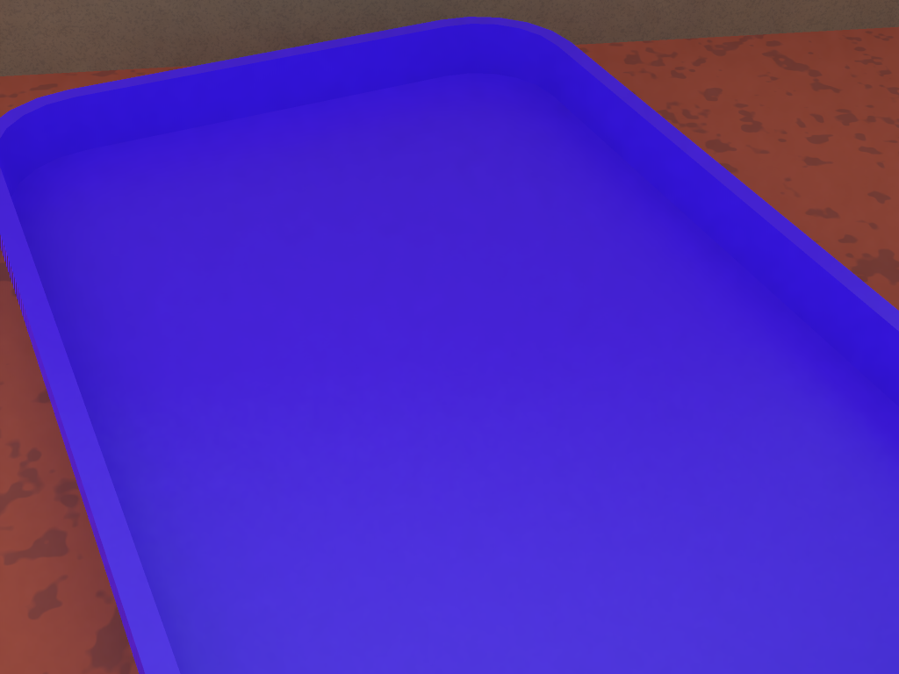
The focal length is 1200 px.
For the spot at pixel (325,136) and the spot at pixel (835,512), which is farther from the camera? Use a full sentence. Between the spot at pixel (325,136) and the spot at pixel (835,512), the more distant from the lens is the spot at pixel (325,136).
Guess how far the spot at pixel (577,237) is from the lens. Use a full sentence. From the lens, the spot at pixel (577,237) is about 26.4 cm away.
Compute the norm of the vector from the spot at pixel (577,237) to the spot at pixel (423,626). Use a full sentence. Taking depth into account, the spot at pixel (577,237) and the spot at pixel (423,626) are 10.9 cm apart.
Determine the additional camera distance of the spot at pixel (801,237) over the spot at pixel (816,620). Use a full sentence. The additional distance from the camera to the spot at pixel (801,237), beyond the spot at pixel (816,620), is 5.6 cm.
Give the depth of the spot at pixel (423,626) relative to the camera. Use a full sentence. The distance from the camera to the spot at pixel (423,626) is 18.3 cm.
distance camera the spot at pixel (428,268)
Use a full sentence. From the lens, the spot at pixel (428,268) is about 25.4 cm away.
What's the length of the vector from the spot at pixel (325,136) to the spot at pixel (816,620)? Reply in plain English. Straight-line distance, the spot at pixel (325,136) to the spot at pixel (816,620): 16.9 cm.
